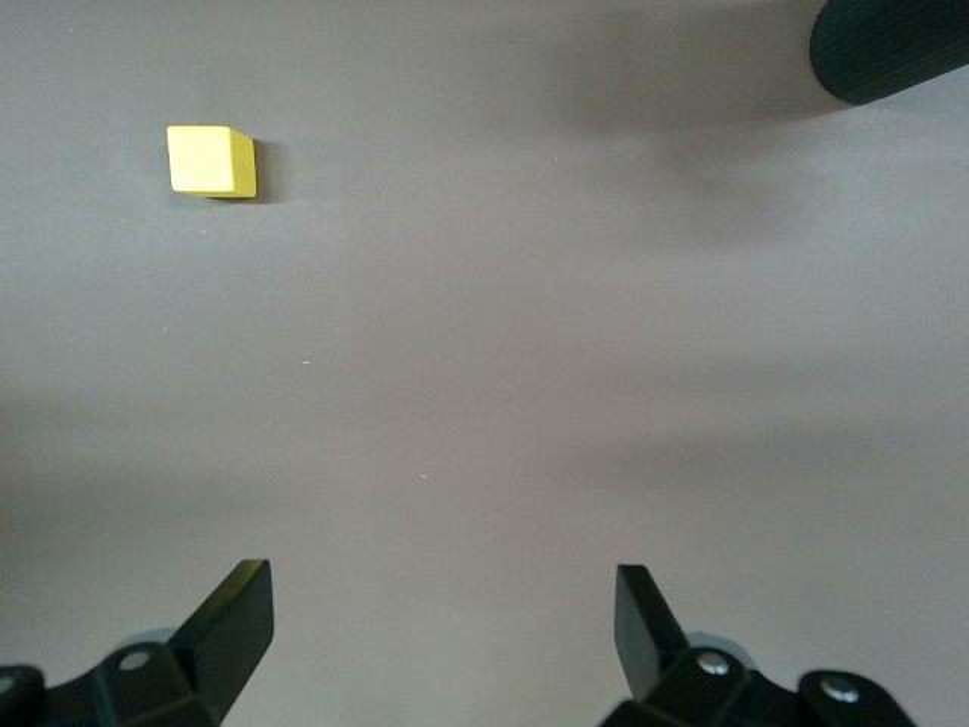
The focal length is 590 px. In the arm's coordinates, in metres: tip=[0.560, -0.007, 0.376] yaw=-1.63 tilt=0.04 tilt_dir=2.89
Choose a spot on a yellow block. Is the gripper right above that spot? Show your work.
Yellow block: pixel (209, 158)
Going straight down, the gripper lands at: (475, 367)
Error right in the image ≈ -0.202 m
Error up in the image ≈ 0.177 m
Image right, in the arm's axes = (cos(yaw), sin(yaw)) = (cos(-1.63), sin(-1.63)) = (-0.059, -0.998)
Image up, in the arm's axes = (-sin(yaw), cos(yaw)) = (0.998, -0.059)
Move = error right · image right + error up · image up = -0.202 · (-0.059, -0.998) + 0.177 · (0.998, -0.059) = (0.189, 0.191) m
Goal = tip + move = (0.560, -0.007) + (0.189, 0.191) = (0.749, 0.184) m
Distance to move = √(0.189² + 0.191²) = 0.269 m
Lined up (within 0.02 m)? 0.269 ≥ 0.02, so no
